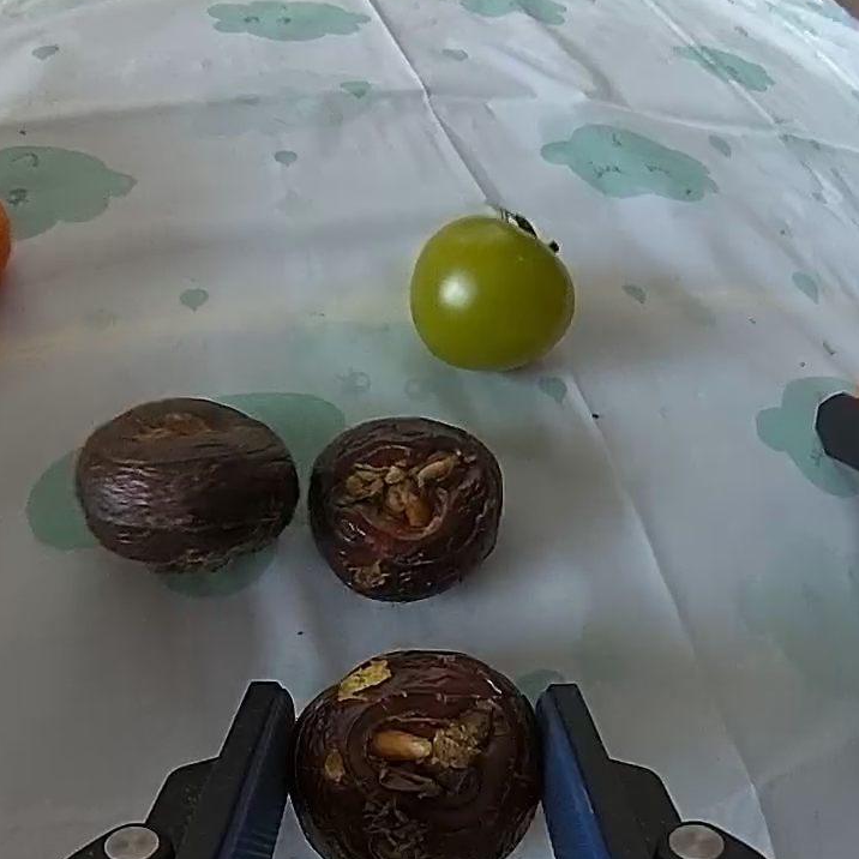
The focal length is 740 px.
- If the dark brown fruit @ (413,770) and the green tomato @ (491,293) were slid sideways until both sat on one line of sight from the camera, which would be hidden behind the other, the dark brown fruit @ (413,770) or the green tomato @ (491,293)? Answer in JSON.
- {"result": "the green tomato"}
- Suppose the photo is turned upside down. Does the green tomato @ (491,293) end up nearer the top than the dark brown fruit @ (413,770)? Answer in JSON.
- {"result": "no"}
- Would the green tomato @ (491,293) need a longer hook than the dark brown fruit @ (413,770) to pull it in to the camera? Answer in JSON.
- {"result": "yes"}
